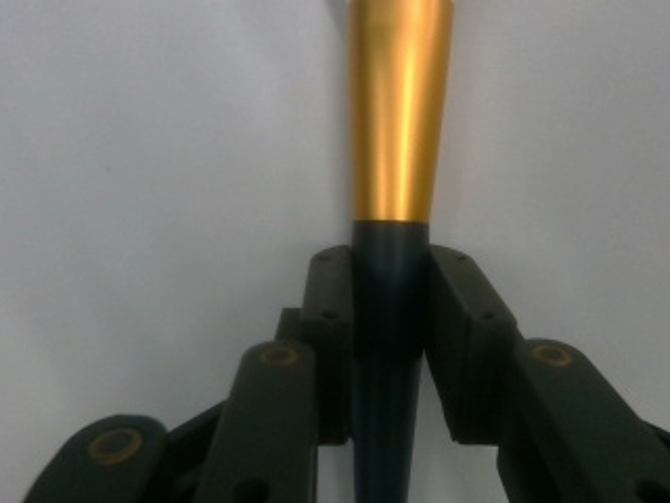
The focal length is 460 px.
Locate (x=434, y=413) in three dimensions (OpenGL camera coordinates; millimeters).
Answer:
(25, -41, -115)

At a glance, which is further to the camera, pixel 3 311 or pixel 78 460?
pixel 3 311

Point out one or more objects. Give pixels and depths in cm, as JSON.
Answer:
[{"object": "gold ferrule", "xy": [398, 116], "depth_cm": 8.1}]

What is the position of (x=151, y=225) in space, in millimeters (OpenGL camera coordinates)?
(-46, 7, -117)

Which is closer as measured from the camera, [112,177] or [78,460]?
[78,460]

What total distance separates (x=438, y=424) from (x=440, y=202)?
58 millimetres

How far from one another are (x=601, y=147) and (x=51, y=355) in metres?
0.152

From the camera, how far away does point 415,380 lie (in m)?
0.091

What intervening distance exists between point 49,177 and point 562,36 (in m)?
0.133

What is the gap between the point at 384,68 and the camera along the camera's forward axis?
0.079 metres

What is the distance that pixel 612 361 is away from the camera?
0.117 meters

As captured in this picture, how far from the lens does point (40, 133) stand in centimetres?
11.6

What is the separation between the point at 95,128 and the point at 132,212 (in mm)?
23

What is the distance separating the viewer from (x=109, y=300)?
11.9 centimetres

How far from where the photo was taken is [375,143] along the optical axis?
0.271ft

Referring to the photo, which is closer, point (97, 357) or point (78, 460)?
point (78, 460)

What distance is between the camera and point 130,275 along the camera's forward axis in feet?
0.387

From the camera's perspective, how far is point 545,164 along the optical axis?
11.3cm
